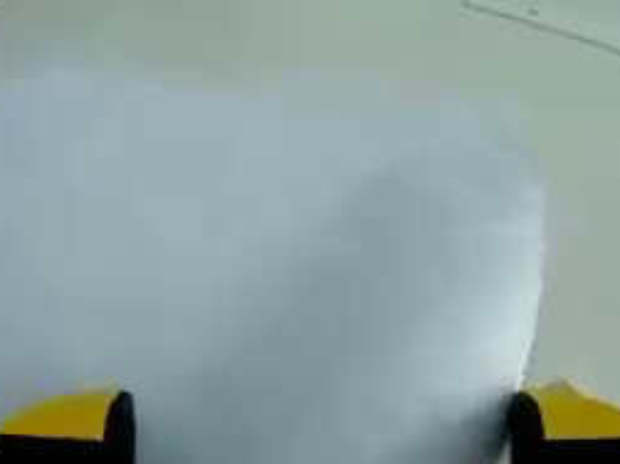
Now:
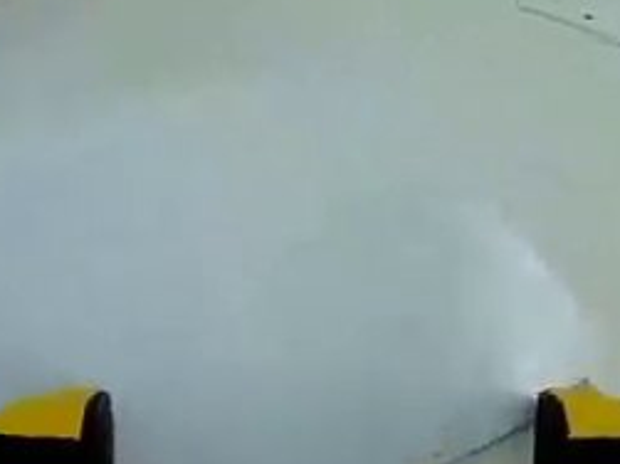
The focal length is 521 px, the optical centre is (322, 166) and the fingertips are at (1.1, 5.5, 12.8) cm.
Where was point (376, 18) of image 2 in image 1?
[354, 25]
